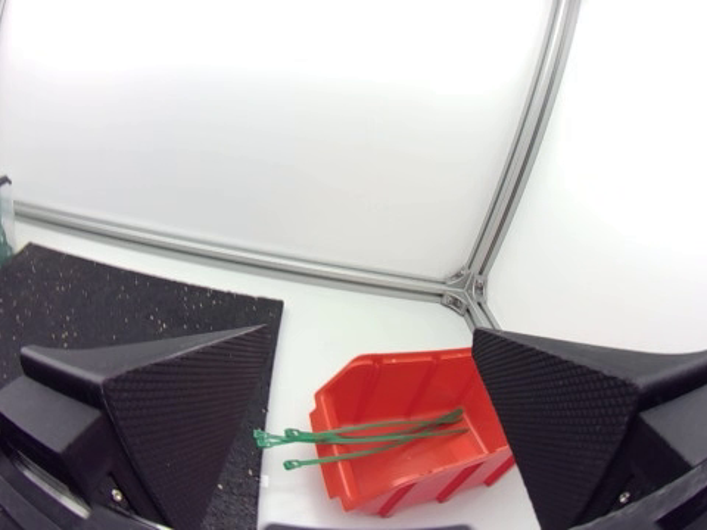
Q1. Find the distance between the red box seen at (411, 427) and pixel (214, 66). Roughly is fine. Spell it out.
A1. Sixty-four centimetres.

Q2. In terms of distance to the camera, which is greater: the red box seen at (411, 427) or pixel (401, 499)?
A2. The red box seen at (411, 427).

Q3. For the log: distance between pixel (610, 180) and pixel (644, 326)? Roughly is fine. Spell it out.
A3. Twenty-one centimetres.

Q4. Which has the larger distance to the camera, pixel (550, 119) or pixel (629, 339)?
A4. Pixel (550, 119).

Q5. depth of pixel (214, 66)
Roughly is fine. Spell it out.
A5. Forty-seven centimetres.

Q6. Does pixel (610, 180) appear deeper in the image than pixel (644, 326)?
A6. Yes.

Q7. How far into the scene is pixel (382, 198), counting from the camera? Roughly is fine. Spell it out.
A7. Sixty-one centimetres.

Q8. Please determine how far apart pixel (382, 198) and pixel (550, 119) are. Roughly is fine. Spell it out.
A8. Thirty-five centimetres.

